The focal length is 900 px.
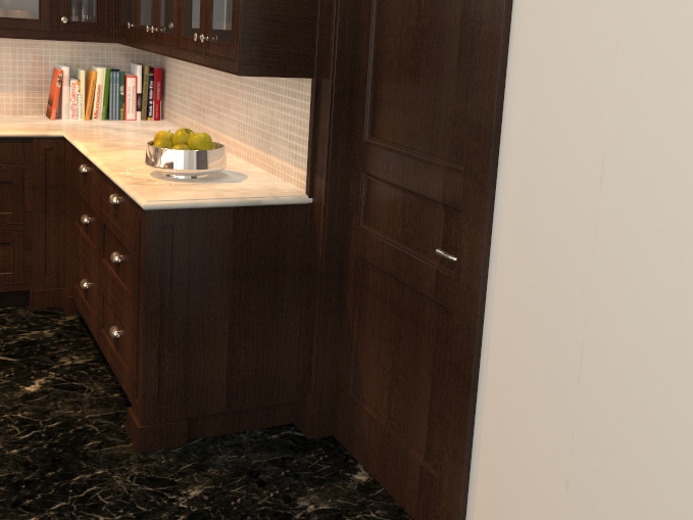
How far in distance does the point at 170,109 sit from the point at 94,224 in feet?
4.02

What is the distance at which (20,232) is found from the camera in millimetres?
4579

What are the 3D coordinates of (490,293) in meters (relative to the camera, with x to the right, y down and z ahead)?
(0.38, 0.09, 2.35)

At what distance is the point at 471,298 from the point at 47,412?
6.35 ft

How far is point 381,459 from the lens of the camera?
10.3 ft

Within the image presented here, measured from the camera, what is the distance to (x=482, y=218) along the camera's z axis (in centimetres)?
232

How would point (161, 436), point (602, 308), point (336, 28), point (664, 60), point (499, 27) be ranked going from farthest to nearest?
point (161, 436) → point (336, 28) → point (499, 27) → point (602, 308) → point (664, 60)

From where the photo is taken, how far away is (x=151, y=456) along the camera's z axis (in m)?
3.28

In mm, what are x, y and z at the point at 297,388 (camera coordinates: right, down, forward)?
(-186, 490, 3529)

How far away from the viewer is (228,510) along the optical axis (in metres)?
2.97

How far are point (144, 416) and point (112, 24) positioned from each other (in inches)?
94.7

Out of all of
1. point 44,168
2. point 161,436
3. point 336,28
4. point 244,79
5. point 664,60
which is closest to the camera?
point 664,60

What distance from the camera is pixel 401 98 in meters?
2.89

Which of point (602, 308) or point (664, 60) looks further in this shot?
point (602, 308)

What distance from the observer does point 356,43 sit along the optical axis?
3110 millimetres

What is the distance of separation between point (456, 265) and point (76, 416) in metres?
1.81

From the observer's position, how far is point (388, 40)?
294 cm

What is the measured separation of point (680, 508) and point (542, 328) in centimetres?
52

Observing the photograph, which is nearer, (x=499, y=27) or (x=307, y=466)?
(x=499, y=27)

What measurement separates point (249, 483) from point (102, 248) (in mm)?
1272

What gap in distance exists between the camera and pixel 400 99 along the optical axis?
2891mm

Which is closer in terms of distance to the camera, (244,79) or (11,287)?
(244,79)

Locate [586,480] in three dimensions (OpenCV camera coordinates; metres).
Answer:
(0.54, 0.49, 2.06)
